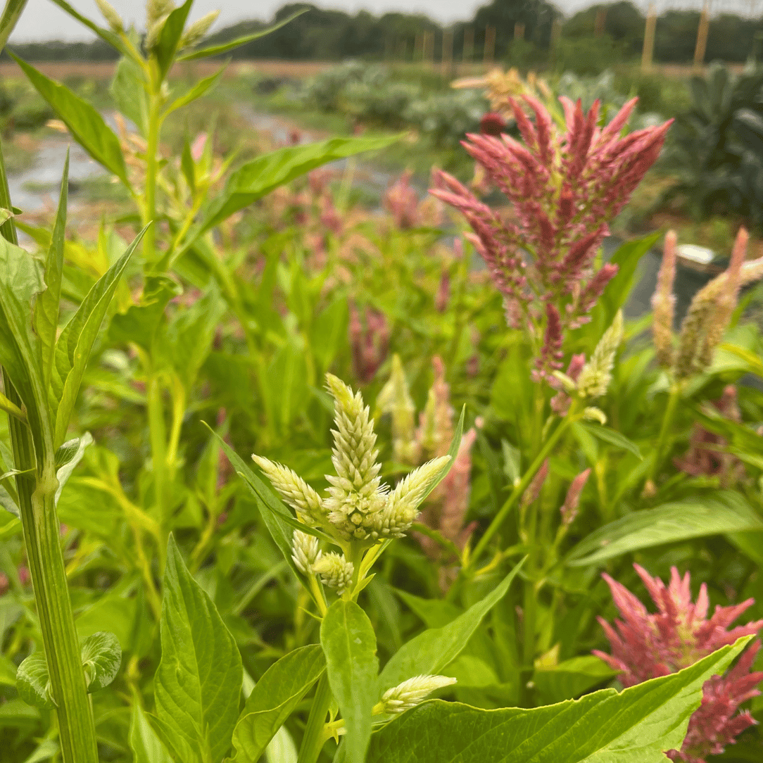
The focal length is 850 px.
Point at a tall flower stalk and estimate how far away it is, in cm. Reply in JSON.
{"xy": [552, 215], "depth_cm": 50.3}
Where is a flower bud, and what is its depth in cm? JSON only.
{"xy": [601, 362], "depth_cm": 47.0}
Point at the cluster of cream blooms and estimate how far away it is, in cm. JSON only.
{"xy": [350, 493], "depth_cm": 30.7}
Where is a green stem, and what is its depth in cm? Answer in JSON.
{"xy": [152, 165], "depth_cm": 53.3}
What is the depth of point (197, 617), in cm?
34.6
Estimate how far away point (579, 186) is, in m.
0.484
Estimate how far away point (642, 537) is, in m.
0.517
